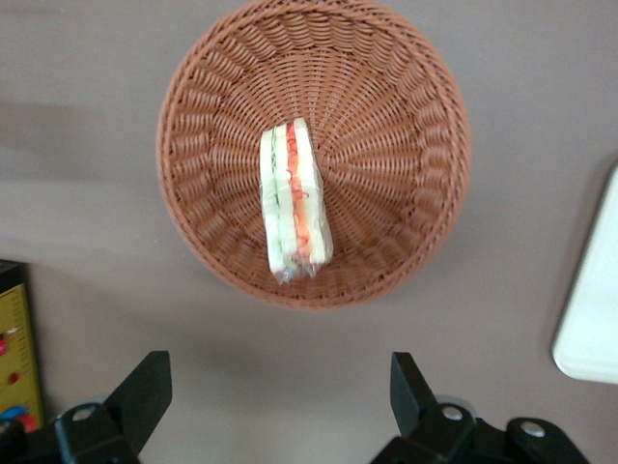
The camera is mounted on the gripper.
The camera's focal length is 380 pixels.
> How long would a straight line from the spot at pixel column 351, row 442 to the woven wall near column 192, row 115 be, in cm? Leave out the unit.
45.7
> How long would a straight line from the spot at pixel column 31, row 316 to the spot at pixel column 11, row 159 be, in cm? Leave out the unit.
20.6
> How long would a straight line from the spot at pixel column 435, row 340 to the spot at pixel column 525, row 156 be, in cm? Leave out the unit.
23.1
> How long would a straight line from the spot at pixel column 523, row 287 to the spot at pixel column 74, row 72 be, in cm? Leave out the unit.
54.6
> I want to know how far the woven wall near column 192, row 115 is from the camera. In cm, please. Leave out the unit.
36.7
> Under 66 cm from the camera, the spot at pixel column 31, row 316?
Yes
